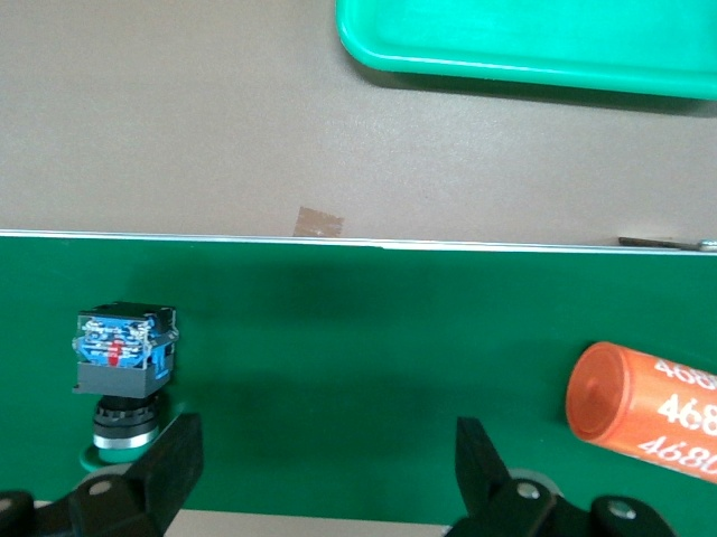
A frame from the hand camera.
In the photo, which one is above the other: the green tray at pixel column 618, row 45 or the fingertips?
the green tray at pixel column 618, row 45
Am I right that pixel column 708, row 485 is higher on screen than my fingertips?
no
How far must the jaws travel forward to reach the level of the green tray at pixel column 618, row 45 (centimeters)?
11 centimetres
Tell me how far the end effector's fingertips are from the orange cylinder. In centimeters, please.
13 centimetres
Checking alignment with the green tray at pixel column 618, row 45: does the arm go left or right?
right
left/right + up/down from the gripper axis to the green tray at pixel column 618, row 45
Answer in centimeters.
16 centimetres to the right and 18 centimetres up
